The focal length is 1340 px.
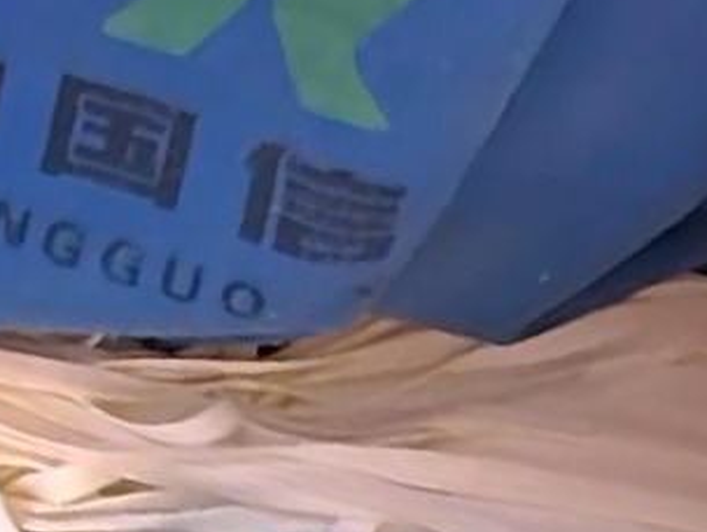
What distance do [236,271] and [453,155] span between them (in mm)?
46

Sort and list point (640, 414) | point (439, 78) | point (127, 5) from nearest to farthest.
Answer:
1. point (439, 78)
2. point (127, 5)
3. point (640, 414)

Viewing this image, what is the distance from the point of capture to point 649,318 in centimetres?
33.6

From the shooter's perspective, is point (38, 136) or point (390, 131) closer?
point (390, 131)

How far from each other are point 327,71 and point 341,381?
0.113m

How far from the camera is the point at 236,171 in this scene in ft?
0.795

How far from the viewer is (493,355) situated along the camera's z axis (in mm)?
324

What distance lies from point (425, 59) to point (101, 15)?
6.5 cm

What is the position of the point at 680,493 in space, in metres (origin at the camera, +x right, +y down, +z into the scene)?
(0.072, 0.051, 0.309)

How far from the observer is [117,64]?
0.245 meters

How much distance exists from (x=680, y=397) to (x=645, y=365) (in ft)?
0.036

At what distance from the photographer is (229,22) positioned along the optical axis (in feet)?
0.770

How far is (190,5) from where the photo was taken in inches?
9.33

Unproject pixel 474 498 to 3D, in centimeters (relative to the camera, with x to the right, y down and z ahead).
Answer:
(2.6, 5.1, 29.6)

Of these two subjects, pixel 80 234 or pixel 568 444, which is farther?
pixel 568 444

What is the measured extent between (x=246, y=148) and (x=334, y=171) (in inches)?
0.74

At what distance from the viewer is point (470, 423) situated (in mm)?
309

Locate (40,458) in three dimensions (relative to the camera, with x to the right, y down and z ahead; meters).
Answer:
(-0.070, 0.043, 0.293)

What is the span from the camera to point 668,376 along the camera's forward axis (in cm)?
32.8

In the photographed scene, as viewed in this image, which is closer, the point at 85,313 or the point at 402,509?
the point at 85,313

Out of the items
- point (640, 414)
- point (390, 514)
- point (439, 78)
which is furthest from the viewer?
point (640, 414)

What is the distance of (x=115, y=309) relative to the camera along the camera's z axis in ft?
0.827

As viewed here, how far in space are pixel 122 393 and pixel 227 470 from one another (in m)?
0.031
